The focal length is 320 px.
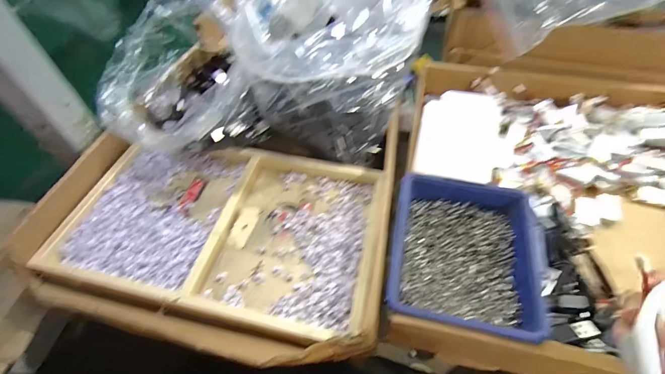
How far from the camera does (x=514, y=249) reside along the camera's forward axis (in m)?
0.299

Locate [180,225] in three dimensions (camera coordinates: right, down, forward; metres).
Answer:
(-0.168, 0.043, 0.354)

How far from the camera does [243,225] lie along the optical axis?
0.359 metres

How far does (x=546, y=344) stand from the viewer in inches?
9.45

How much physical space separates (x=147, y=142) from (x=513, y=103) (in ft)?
1.592

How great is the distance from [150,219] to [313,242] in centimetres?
18.5

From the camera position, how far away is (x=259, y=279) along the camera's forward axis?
323 mm

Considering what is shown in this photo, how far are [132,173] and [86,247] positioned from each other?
0.102 m

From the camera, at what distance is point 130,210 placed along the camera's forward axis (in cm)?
36.2

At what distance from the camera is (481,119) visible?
43.4 cm

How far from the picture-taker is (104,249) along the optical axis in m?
0.333

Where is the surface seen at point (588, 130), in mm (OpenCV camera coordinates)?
(329, -72, 412)

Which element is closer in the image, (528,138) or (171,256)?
(171,256)

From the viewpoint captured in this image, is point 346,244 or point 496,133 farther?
point 496,133

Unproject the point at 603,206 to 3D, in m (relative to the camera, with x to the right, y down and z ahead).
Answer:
(0.306, 0.022, 0.361)

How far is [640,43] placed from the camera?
1.469 ft

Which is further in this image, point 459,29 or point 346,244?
point 459,29

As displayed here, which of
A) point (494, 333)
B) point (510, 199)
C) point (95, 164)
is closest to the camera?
point (494, 333)

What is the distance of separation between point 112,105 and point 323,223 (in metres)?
0.283

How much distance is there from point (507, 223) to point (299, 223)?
21.2cm

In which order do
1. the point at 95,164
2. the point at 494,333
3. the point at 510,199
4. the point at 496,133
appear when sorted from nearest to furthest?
1. the point at 494,333
2. the point at 510,199
3. the point at 95,164
4. the point at 496,133

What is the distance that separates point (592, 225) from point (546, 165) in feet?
0.265

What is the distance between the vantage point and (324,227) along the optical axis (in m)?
0.350
